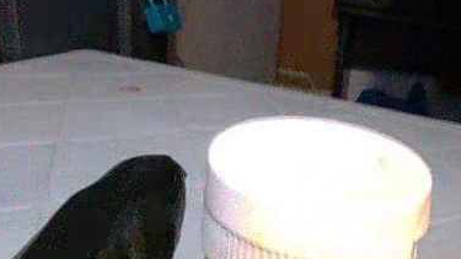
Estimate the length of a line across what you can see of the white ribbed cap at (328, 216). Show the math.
Actual size: about 3.9 cm
Endpoints: (206, 205), (427, 225)
Size in pixels = sqrt((427 - 206)^2 + (225 - 205)^2) = 222 px
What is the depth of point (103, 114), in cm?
49.6
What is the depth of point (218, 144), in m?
0.094
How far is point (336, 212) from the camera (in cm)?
7.5
